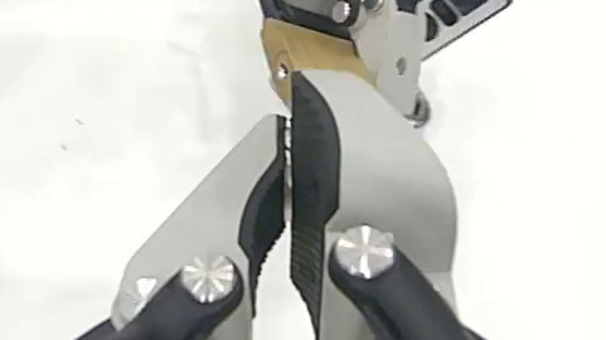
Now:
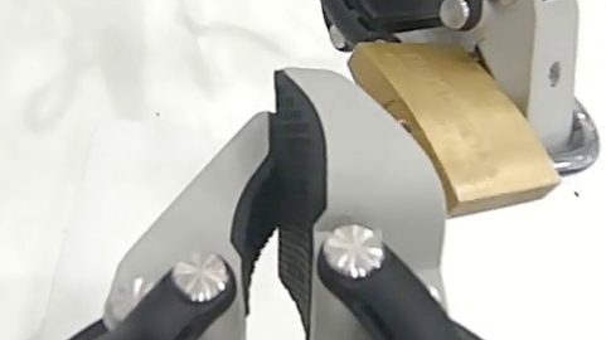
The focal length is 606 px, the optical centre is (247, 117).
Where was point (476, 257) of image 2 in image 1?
out of view
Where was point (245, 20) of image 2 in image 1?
hidden
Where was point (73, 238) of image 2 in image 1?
hidden
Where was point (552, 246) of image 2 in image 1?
out of view
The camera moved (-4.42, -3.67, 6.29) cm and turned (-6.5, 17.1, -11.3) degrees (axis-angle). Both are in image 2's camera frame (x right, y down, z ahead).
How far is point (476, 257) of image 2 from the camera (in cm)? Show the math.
Same point in image 1: out of view, so can't triangulate
Estimated depth ≈ 35.7 cm
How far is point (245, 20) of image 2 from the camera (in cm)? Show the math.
Same point in image 1: hidden, so can't triangulate
Estimated depth ≈ 36.6 cm
